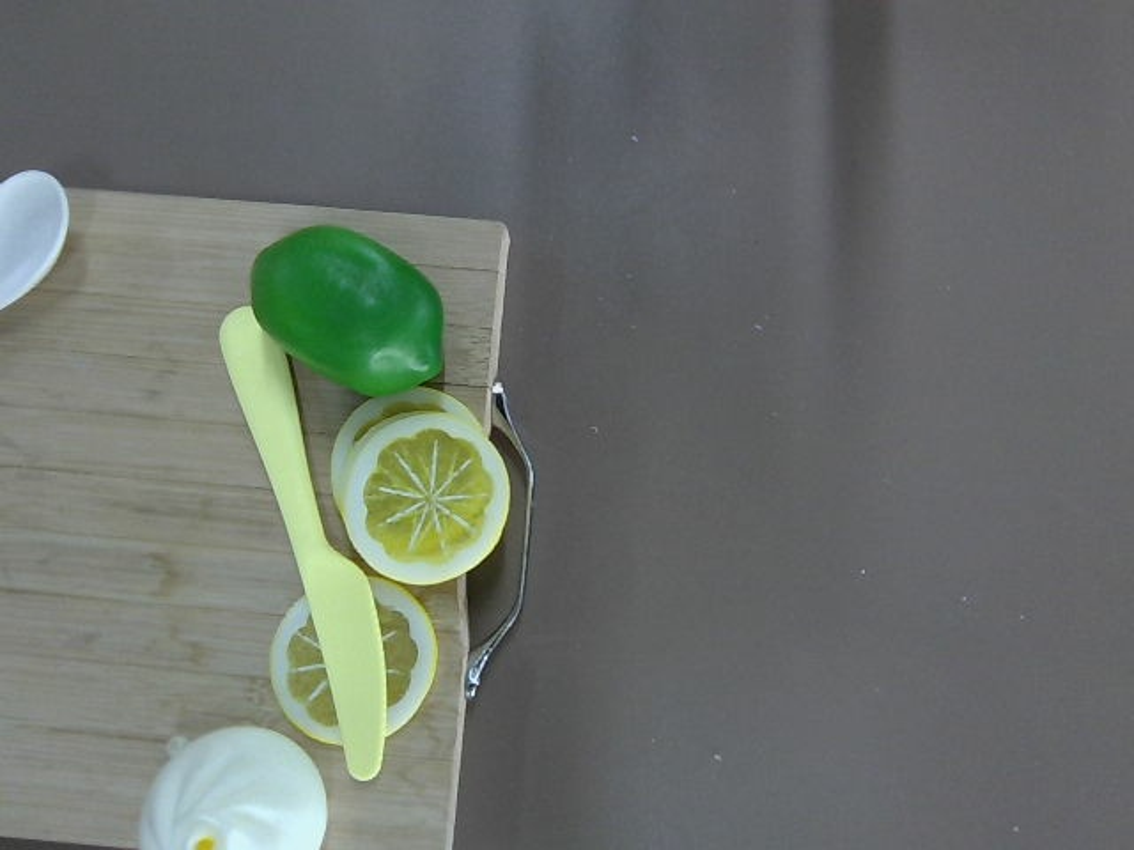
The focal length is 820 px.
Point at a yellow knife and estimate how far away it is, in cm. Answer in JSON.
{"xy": [344, 615], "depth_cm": 28.9}
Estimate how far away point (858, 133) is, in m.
0.334
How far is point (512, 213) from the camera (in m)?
0.331
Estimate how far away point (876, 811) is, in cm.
30.2
